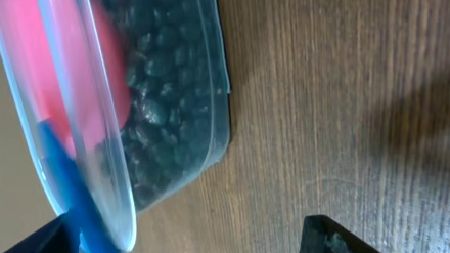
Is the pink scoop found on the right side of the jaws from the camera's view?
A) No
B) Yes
A) No
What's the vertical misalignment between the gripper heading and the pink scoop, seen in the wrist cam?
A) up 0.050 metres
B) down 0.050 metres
A) up 0.050 metres
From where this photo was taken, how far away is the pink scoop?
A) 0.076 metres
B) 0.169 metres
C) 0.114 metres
B) 0.169 metres
